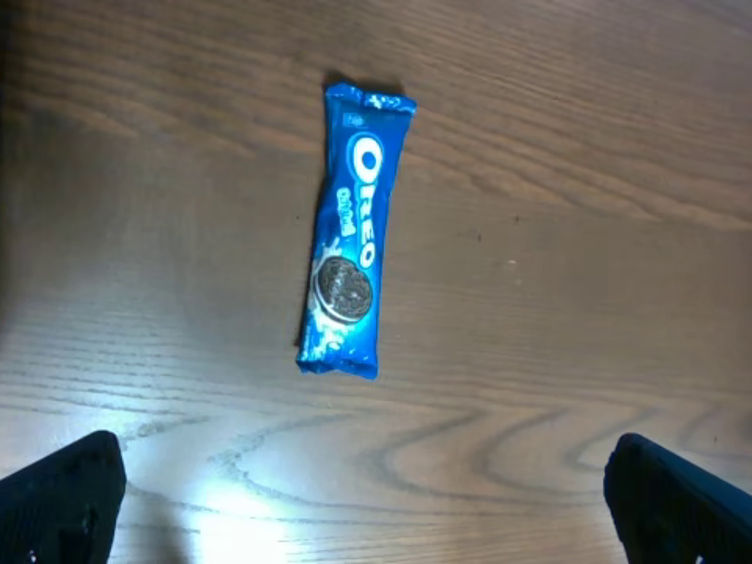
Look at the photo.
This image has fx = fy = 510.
EE-frame delta to the Oreo packet at (368, 116): Right by 0.5 centimetres, then up by 2.2 centimetres, then forward by 28.6 centimetres
